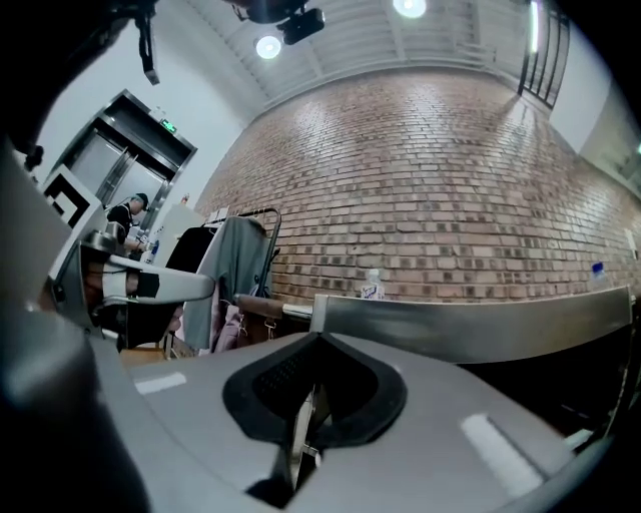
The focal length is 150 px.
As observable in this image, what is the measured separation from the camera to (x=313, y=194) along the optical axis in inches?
39.78

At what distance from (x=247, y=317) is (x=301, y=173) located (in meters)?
1.166

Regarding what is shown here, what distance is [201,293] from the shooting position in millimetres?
123

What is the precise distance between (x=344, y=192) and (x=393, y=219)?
362 millimetres

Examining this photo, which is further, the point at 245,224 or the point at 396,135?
the point at 396,135

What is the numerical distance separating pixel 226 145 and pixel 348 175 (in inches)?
139.20

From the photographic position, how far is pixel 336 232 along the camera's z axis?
837 mm

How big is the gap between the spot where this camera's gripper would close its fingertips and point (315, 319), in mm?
141

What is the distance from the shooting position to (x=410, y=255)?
2.112 ft

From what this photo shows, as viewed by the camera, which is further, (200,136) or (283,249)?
(200,136)

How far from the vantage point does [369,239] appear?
2.455ft

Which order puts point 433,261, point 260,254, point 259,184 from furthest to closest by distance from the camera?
point 259,184, point 260,254, point 433,261

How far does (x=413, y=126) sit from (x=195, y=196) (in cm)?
335.1

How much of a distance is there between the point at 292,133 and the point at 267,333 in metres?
2.102

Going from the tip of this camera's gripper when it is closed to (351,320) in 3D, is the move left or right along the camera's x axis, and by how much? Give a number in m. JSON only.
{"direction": "right", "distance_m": 0.049}

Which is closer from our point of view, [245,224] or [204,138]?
[245,224]

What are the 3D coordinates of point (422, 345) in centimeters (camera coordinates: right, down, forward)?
(12.7, 11.5, 15.5)

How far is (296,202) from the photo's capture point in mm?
1048

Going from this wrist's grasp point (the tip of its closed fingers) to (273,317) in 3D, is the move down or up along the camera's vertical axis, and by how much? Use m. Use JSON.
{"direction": "down", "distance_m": 0.073}

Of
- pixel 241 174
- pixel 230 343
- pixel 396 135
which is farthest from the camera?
pixel 241 174

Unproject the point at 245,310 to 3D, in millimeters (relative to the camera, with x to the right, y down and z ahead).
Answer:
(-180, 130, 322)

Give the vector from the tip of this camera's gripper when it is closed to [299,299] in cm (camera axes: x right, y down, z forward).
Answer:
(-11.2, 18.3, 67.4)

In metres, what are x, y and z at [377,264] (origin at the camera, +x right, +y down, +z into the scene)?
(0.260, 0.044, 0.692)

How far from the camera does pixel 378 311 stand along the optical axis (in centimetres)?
19.7

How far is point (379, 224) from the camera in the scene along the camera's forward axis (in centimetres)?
75.4

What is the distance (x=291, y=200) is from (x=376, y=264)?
29.92 inches

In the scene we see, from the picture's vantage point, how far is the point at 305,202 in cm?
101.2
